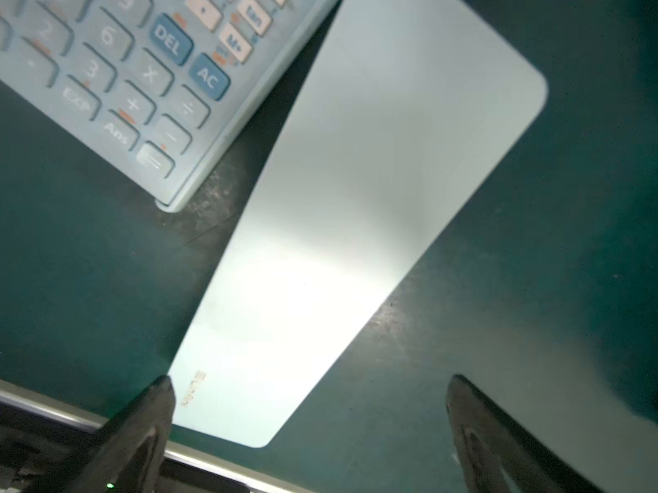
| nearer of the surface at (440, 90) and the surface at (291, 322) | surface at (440, 90) |
| 3D distance between the surface at (453, 399) and the surface at (440, 90) (centimetres) | 9.1 |
| the surface at (425, 396) z distance from camera (centimetres) | 17.8 |
| camera-to-surface at (609, 195) distance (centimetres) | 12.3 |
